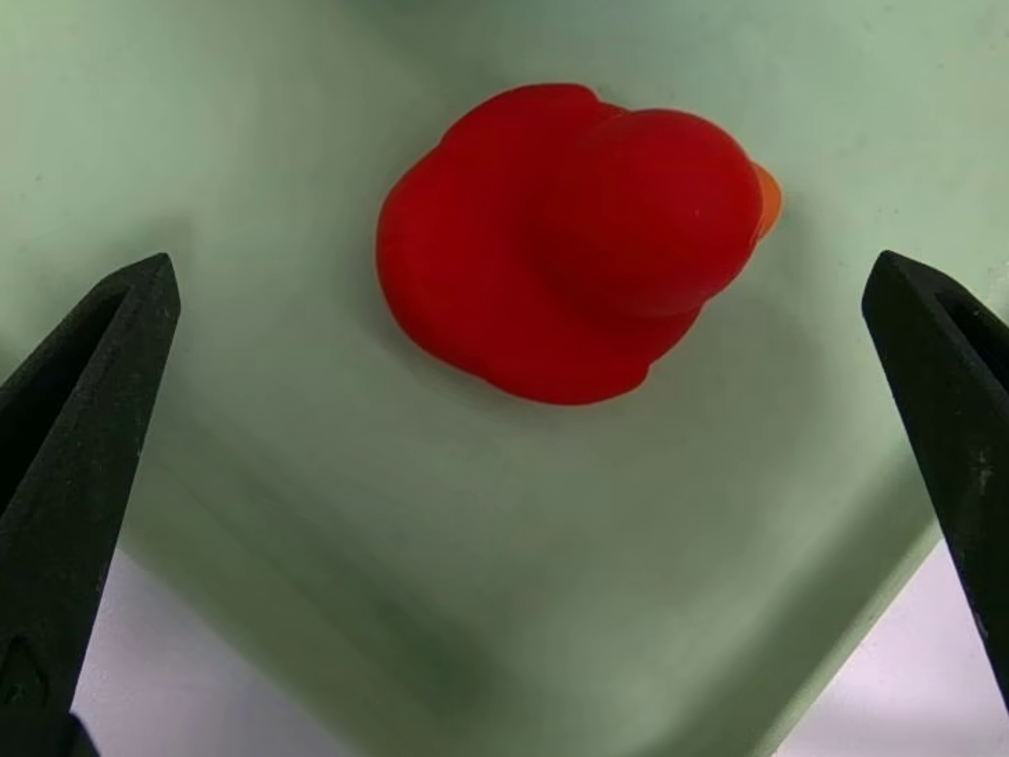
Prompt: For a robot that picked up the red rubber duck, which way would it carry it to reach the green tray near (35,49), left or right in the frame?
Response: Left.

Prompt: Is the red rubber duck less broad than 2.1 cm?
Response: No.

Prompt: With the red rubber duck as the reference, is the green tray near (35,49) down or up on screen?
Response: Up.

